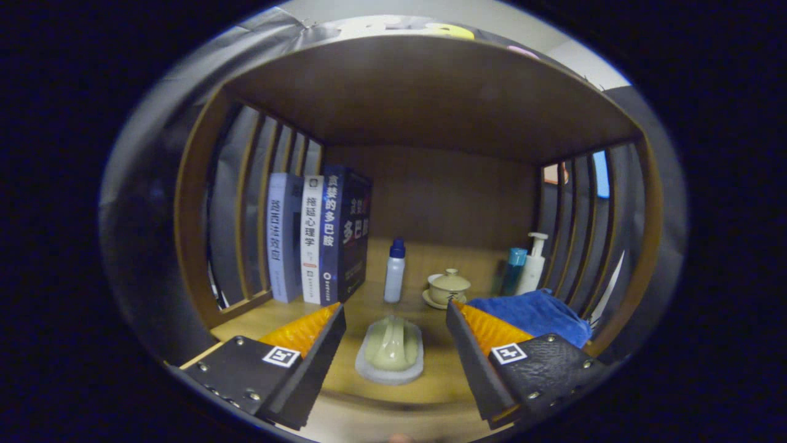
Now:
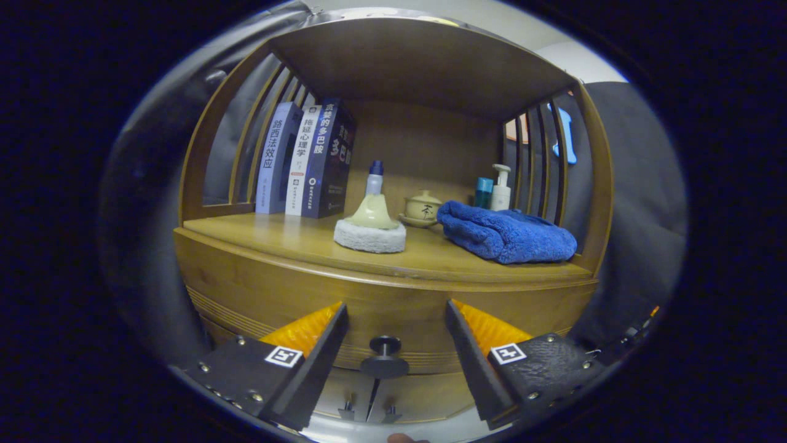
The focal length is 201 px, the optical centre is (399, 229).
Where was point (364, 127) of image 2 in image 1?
[380, 185]
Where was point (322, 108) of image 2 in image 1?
[324, 181]
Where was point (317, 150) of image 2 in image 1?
[327, 241]
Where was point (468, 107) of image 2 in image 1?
[501, 152]
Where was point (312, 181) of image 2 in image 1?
[327, 275]
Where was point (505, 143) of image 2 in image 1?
[544, 191]
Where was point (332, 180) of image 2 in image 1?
[348, 266]
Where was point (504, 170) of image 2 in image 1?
[540, 238]
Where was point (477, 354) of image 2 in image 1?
on the gripper
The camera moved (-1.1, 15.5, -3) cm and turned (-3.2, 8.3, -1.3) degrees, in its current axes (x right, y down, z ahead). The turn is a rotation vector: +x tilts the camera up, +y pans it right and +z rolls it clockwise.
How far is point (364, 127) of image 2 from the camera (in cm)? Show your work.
In image 1: (380, 185)
Lens distortion: too large to triangulate
Estimated depth: about 44.3 cm
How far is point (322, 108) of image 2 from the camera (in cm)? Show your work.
In image 1: (324, 181)
Lens distortion: too large to triangulate
Estimated depth: about 28.8 cm
